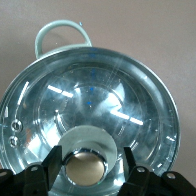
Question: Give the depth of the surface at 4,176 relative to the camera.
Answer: The depth is 10.2 centimetres.

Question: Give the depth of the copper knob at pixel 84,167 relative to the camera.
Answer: The depth is 14.1 centimetres.

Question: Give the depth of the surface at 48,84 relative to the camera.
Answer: The depth is 20.7 centimetres.

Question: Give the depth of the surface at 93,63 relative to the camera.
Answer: The depth is 19.0 centimetres.

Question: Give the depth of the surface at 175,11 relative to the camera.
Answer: The depth is 29.9 centimetres.

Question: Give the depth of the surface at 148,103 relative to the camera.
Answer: The depth is 19.7 centimetres.

